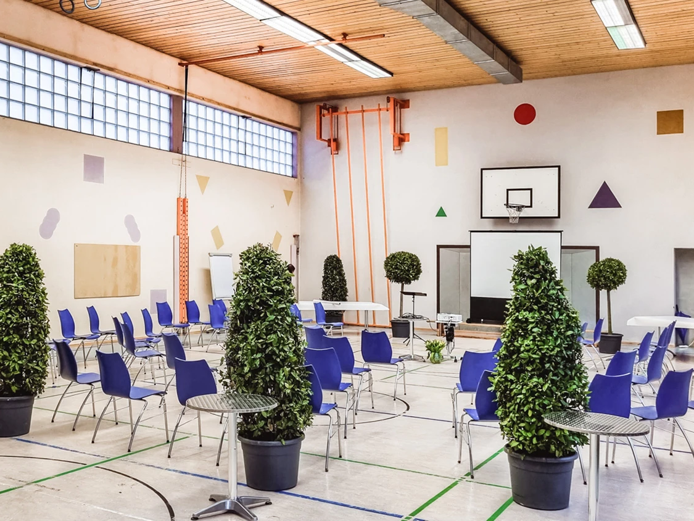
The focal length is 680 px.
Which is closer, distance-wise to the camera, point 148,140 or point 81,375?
point 81,375

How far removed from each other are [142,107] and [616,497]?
10954 millimetres

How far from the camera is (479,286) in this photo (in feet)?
47.9

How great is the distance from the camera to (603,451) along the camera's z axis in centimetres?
542

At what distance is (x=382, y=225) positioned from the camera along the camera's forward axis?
52.1 feet

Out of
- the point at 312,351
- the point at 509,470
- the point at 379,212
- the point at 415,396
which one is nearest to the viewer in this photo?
the point at 509,470

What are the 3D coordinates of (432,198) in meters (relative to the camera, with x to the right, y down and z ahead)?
(1.92, -1.40, 15.39)

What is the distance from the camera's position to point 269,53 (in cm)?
1254

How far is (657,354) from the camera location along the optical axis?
641 cm

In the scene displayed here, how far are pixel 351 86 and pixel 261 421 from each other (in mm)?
11933

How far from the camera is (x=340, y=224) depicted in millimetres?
16408

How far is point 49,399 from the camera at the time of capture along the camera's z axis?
7511 millimetres

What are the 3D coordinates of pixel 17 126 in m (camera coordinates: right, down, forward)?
(-5.02, -2.05, 10.45)

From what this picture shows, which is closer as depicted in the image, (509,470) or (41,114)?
(509,470)

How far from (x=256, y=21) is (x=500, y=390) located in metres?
8.39

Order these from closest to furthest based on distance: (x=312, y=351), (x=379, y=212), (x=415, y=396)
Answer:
(x=312, y=351), (x=415, y=396), (x=379, y=212)

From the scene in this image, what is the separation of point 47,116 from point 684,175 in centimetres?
1149

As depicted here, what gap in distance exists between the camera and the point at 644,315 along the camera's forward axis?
13515 millimetres

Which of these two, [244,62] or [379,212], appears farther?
[379,212]

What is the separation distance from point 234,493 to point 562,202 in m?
11.6

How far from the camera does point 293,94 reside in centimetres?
1613

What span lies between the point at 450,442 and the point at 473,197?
385 inches

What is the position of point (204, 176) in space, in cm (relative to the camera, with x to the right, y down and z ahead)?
(-293, -172, 1406)
